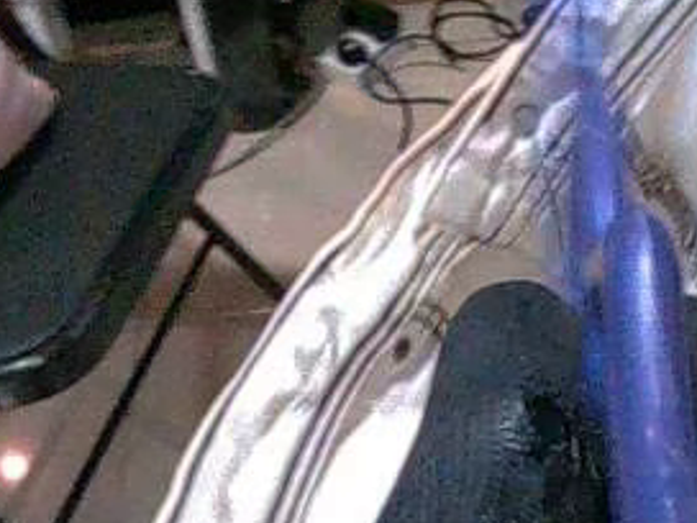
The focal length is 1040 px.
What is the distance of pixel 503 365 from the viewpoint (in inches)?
2.94

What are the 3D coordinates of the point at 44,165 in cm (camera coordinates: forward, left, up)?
(87.9, 23.7, 7.7)

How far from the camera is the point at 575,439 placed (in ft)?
0.22

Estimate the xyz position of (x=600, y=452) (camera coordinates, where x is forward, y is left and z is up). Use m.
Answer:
(0.068, -0.017, -0.013)

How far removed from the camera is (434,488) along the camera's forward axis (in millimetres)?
68

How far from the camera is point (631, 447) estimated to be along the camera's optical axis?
0.06 meters

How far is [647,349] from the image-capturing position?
0.219 feet

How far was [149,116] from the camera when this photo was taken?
0.90 meters

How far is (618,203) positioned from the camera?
7.9cm

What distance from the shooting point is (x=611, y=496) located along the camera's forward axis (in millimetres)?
65

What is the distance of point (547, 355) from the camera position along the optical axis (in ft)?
0.25

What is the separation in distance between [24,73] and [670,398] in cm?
90.5

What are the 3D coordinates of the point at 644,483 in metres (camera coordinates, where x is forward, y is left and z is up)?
(0.062, -0.018, -0.014)
